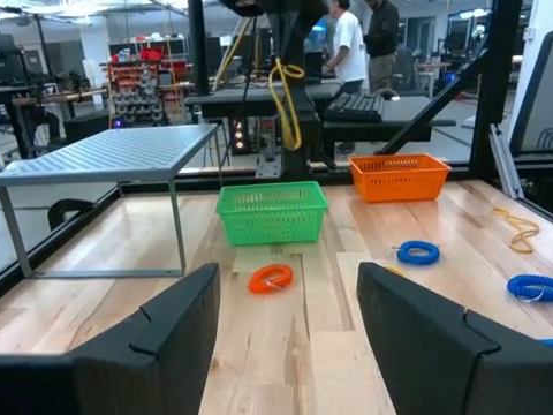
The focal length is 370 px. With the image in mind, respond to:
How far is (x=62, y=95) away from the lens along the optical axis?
3.604 meters

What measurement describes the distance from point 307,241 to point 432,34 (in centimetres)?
378.6

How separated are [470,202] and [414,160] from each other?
0.123 meters

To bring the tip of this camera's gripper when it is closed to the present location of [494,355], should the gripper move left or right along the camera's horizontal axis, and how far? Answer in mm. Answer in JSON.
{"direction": "right", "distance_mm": 30}

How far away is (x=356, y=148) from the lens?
1.076 meters

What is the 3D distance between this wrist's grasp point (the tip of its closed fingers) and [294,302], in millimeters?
289

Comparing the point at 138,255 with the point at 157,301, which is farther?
the point at 138,255

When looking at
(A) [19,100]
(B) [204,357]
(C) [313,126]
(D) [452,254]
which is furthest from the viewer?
(A) [19,100]

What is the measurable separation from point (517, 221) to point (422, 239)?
0.154 meters

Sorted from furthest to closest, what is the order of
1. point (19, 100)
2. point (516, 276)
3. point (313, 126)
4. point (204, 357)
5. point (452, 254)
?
point (19, 100)
point (313, 126)
point (452, 254)
point (516, 276)
point (204, 357)

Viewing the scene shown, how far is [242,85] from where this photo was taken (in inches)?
50.58

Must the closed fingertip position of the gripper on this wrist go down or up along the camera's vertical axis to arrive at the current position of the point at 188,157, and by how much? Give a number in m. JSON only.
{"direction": "up", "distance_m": 0.084}

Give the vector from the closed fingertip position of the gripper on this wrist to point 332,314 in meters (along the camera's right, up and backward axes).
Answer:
(0.050, -0.085, -0.259)

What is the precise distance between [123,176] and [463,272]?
1.296 ft

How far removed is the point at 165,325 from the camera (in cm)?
6.6

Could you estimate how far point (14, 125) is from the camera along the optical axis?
3.357 m

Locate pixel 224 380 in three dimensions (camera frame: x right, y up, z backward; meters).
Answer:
(-0.042, -0.138, -0.292)

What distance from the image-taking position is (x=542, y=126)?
5.250ft

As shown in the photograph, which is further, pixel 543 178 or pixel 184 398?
pixel 543 178

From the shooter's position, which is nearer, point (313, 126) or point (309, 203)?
point (309, 203)

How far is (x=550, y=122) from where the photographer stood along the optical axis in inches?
62.23

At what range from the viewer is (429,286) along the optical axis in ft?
1.337

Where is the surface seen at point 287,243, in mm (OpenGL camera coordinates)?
(14, -50, -515)

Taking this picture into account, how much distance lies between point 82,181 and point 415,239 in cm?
42.6

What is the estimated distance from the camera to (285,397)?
0.277m

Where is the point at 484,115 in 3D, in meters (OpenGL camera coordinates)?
(0.377, 0.166, -0.696)

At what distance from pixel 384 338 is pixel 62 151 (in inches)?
21.49
